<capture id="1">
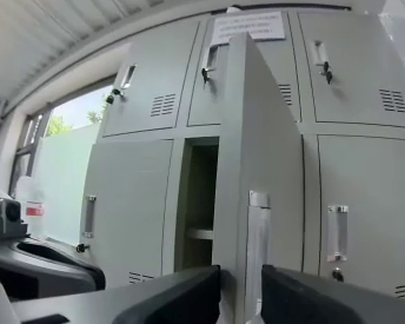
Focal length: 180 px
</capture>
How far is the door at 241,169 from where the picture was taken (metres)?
0.117 meters.
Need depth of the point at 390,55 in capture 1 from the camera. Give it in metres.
0.287 meters.
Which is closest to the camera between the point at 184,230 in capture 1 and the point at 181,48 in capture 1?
The point at 184,230 in capture 1.
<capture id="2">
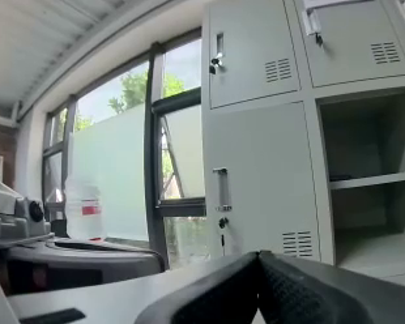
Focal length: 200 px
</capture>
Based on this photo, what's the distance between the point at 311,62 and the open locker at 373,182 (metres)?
0.345 meters.
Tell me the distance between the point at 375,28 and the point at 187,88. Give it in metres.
1.453 meters.
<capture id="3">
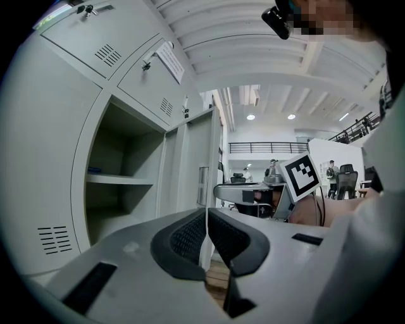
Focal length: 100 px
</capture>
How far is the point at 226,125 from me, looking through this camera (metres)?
6.368 meters.
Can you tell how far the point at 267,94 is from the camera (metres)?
3.585 meters.
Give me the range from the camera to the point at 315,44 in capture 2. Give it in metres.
0.413 meters.
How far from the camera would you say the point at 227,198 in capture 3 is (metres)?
0.168 meters.
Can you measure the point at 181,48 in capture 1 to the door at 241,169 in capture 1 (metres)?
0.556 meters.
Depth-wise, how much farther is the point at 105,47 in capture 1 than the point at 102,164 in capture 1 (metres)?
1.172 meters.
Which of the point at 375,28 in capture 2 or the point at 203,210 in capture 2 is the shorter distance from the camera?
The point at 375,28 in capture 2.
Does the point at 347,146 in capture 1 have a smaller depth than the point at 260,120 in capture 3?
Yes.
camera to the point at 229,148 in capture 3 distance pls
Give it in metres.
6.596 meters.
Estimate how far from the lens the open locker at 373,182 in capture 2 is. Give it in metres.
0.342 meters.
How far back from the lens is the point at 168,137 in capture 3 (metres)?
0.379 meters.
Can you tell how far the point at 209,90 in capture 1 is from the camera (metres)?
0.437 meters.
